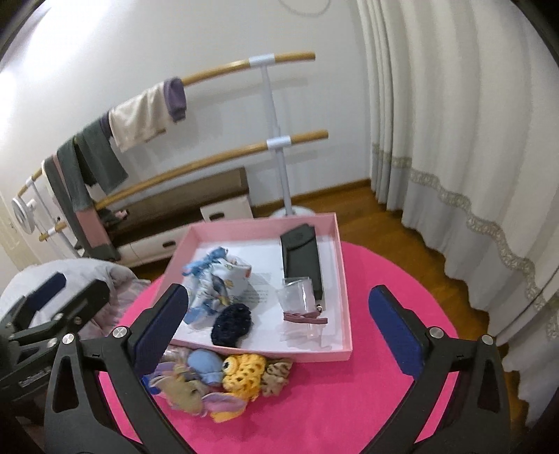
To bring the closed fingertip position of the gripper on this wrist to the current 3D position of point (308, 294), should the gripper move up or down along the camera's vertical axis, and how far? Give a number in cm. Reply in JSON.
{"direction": "down", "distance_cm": 4.8}

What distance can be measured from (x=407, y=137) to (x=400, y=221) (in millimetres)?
612

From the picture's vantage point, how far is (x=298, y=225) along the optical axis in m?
0.386

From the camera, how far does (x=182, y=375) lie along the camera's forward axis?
174 millimetres

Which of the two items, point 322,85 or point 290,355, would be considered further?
point 322,85

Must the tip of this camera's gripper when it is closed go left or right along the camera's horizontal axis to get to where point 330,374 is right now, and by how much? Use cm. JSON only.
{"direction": "right", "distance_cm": 6.4}

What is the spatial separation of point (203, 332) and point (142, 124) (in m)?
1.069

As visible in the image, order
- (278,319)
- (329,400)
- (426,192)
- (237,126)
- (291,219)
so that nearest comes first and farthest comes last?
1. (329,400)
2. (278,319)
3. (291,219)
4. (426,192)
5. (237,126)

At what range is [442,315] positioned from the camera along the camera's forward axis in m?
0.227

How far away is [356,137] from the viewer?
150.3 cm

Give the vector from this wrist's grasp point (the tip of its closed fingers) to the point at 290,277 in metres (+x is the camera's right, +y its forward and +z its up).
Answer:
(0.017, 0.155, -0.033)

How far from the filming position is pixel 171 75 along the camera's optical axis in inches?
37.59

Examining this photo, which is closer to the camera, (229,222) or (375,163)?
(229,222)

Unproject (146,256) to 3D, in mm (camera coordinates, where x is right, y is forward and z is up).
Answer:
(-919, 1317, -213)

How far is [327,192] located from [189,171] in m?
1.128

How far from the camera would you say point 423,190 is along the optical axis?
3.406 ft

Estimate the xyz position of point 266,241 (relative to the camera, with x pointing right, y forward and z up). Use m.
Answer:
(-0.020, 0.413, -0.030)

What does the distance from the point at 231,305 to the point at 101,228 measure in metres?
1.351

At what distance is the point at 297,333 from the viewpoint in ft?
0.805

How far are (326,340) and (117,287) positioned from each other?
679 millimetres

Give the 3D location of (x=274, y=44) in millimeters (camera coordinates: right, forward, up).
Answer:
(-12, 977, 1117)

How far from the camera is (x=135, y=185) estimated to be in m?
1.046

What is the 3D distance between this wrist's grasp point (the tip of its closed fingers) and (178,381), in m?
0.163

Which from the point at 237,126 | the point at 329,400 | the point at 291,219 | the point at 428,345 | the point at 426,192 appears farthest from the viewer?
the point at 237,126

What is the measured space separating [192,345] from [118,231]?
1.347 meters

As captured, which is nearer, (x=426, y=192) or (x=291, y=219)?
(x=291, y=219)

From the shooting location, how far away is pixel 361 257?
13.63 inches
